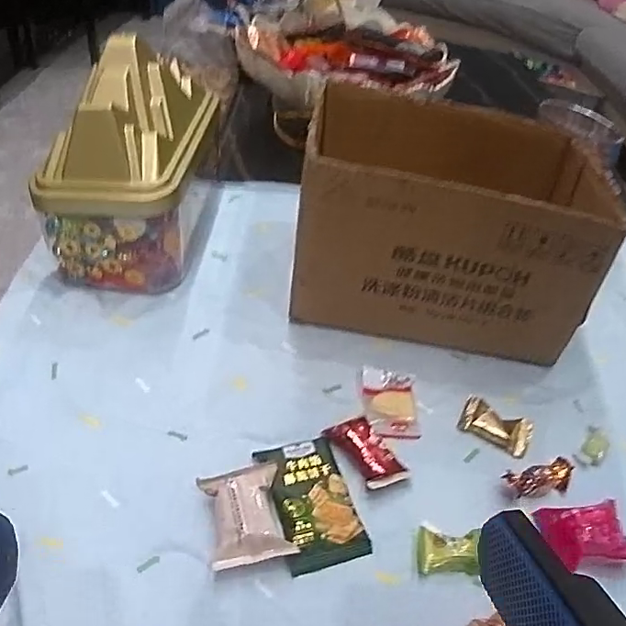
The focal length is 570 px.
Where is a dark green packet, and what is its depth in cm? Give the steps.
Position in the image: (312, 498)
Edges: (278, 514), (349, 491)
Apparent span = √((349 - 278)² + (514 - 491)²) = 75 px
Physical span ≈ 4.8 cm
Distance from the camera = focal length · physical span / apparent span = 570 · 4.8 / 75 = 36.5 cm
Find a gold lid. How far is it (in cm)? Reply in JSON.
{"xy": [128, 146], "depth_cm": 40.0}
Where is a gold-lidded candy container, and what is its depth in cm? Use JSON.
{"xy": [124, 200], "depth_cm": 40.3}
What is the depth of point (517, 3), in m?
1.558
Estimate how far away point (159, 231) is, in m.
0.443
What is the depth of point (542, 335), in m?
0.409
